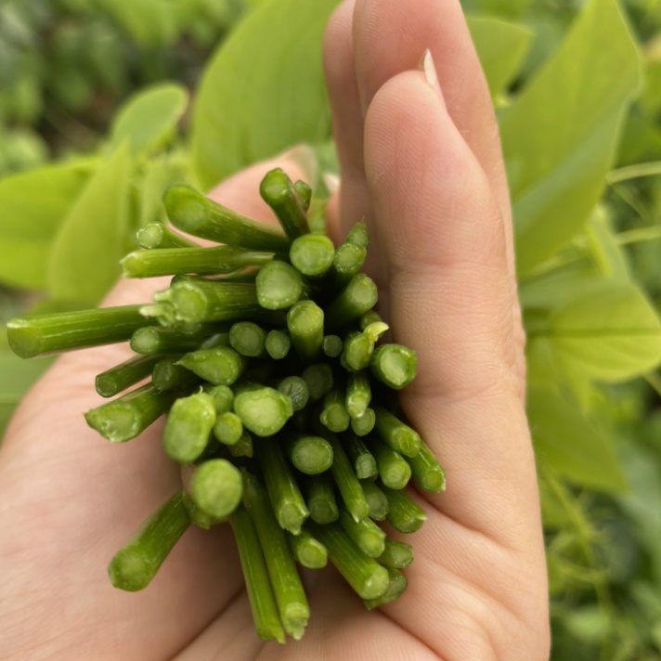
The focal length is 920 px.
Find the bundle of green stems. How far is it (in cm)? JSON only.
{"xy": [262, 399], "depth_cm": 9.9}
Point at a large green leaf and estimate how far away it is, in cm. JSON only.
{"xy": [568, 129], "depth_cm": 15.6}
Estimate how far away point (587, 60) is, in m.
0.152
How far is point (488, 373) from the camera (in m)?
0.113
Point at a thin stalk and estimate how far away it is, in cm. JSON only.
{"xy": [277, 561], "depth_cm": 10.6}
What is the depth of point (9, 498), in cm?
13.5
